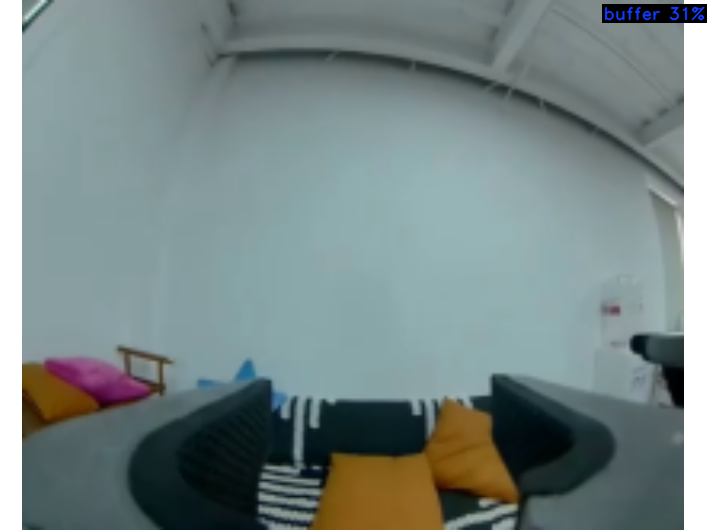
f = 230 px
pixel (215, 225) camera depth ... 1126 mm
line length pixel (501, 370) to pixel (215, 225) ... 1655 mm
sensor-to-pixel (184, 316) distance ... 1049 mm
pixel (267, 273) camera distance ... 1085 mm
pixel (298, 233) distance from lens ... 1117 mm
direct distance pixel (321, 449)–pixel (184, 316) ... 899 mm
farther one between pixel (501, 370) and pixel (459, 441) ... pixel (501, 370)
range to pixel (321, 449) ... 855 mm
